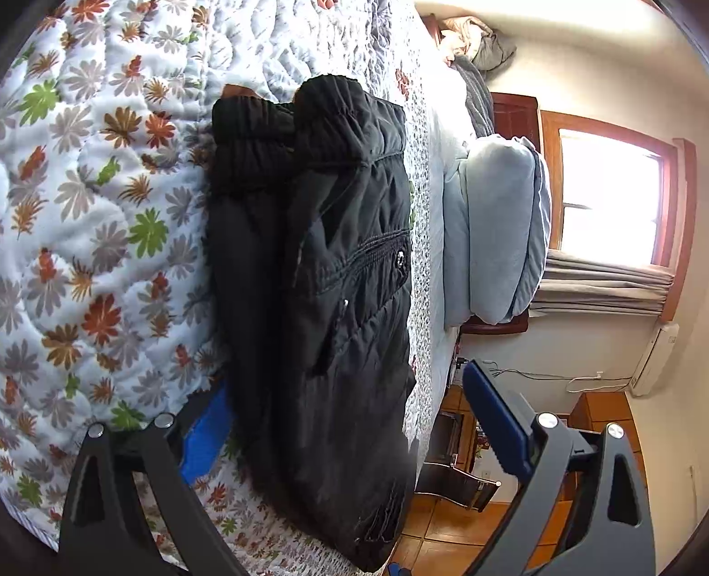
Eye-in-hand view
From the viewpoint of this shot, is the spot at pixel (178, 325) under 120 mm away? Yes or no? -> yes
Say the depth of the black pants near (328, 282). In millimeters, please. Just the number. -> 93
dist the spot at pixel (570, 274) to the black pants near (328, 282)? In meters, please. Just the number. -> 2.168
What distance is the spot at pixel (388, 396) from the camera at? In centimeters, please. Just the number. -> 24.2
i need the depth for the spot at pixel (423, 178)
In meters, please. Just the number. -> 0.581
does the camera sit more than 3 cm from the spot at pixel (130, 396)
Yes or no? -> yes
